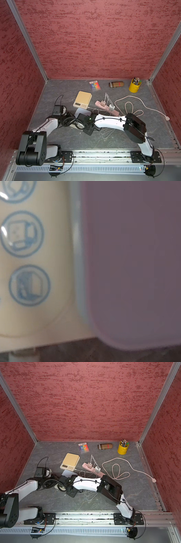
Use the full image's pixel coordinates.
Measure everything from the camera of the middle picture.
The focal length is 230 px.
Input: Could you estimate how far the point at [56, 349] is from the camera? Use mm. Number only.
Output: 100
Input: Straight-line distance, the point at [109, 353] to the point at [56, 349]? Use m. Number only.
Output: 0.024
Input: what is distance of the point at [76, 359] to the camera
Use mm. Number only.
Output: 105
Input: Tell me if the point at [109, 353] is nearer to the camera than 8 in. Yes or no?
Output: Yes.
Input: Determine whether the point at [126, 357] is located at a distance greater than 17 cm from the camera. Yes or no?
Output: No.
